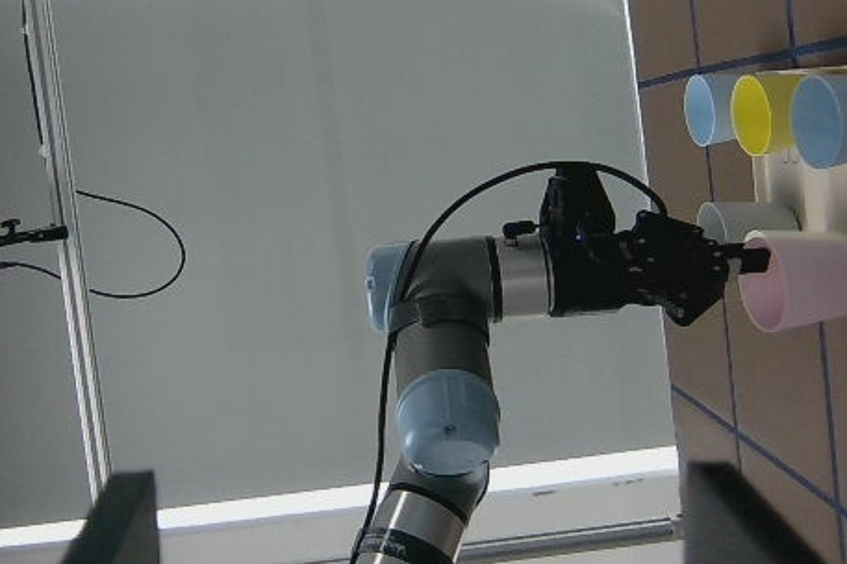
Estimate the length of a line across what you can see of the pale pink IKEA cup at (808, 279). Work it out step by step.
True span ≈ 8.3 cm
Edges: (808, 232), (808, 323)
Span in pixels = 323 − 232 = 91 px
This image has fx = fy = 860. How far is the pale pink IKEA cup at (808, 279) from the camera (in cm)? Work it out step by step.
Distance = focal length × true span ÷ span in pixels = 860 × 8.3 ÷ 91 = 78.4 cm
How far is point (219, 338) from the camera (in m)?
2.229
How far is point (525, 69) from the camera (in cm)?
225.8
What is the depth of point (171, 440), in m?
2.238
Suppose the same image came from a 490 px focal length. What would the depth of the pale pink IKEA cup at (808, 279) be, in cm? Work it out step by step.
Distance = focal length × true span ÷ span in pixels = 490 × 8.3 ÷ 91 = 44.7 cm
